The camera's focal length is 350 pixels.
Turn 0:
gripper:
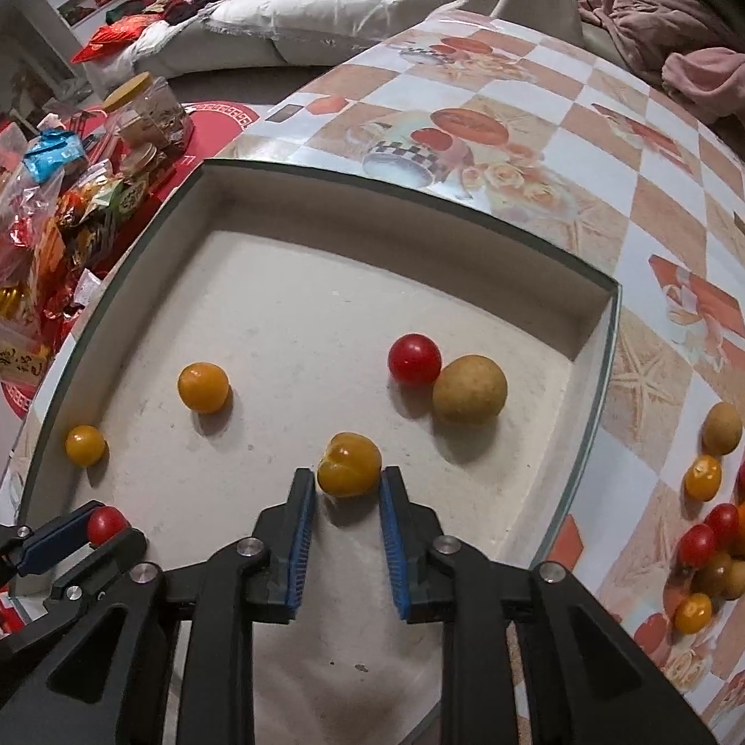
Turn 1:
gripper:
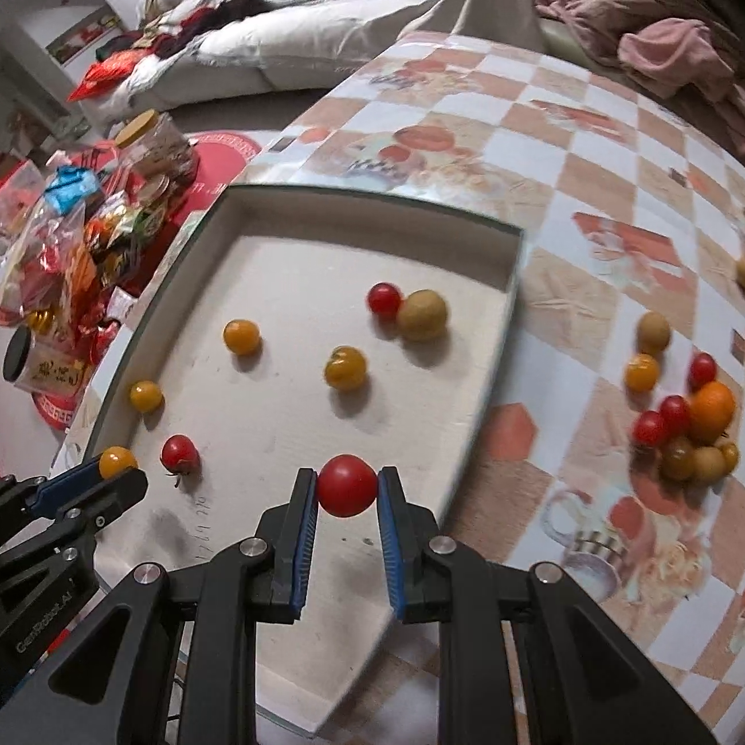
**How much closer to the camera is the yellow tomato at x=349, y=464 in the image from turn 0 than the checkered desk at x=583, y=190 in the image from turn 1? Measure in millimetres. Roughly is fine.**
78 millimetres.

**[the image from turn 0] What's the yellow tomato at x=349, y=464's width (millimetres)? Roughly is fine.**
About 20 millimetres.

